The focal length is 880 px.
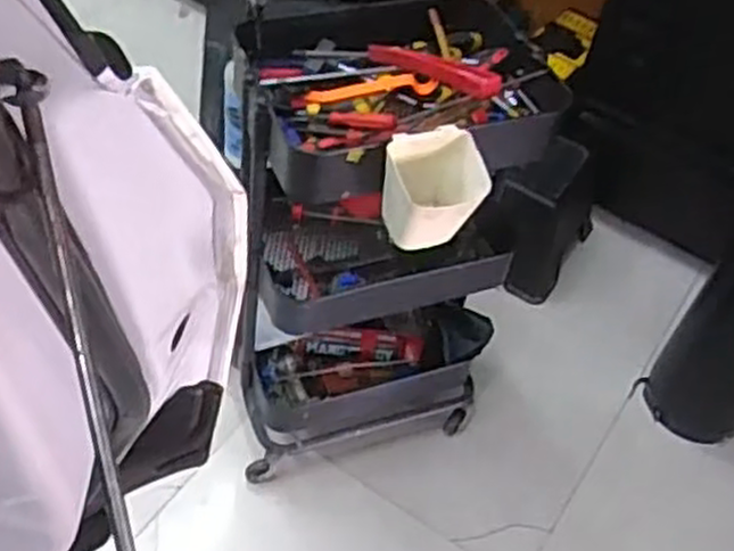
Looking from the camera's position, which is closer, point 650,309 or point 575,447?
point 575,447

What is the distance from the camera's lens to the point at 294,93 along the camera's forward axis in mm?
1290

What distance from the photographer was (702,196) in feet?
6.681

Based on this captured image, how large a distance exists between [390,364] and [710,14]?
3.409 ft

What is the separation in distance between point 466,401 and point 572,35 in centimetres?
99.1

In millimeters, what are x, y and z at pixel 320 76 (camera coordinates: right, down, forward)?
(-70, -294, 1318)

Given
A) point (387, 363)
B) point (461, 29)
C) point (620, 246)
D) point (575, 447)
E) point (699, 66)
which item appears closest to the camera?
point (461, 29)

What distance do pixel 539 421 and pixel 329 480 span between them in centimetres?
50.0

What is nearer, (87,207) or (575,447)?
(87,207)

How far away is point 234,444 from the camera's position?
163.4cm

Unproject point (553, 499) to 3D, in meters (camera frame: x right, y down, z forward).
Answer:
(0.357, 0.429, 1.686)

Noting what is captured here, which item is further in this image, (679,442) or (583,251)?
(583,251)

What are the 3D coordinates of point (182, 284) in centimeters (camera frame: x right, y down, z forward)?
(-7.4, 0.3, 34.9)

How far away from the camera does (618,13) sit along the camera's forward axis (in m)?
2.020

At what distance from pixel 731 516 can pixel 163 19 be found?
2.059m

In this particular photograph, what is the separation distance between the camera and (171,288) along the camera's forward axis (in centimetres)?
34.7

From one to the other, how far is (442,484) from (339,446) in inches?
8.87

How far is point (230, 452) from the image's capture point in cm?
163.0

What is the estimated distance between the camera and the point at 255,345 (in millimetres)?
1542

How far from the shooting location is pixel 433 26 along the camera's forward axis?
52.73 inches

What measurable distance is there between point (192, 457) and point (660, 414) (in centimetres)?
143.9

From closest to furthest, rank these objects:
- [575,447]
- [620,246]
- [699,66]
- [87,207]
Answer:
[87,207] < [575,447] < [699,66] < [620,246]

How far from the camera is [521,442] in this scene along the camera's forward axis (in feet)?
5.651
